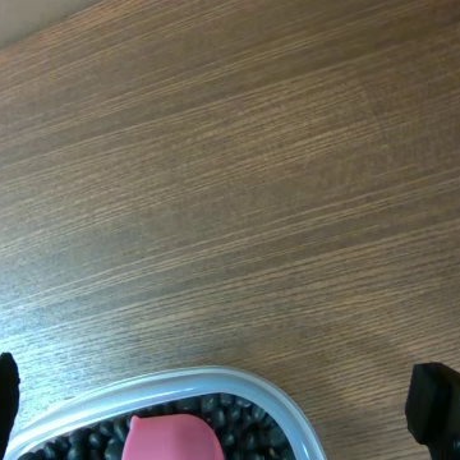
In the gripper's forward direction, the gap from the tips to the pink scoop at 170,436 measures 5.7 cm.
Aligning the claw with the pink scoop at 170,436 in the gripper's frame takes 2.2 cm to the left and 9.0 cm down.
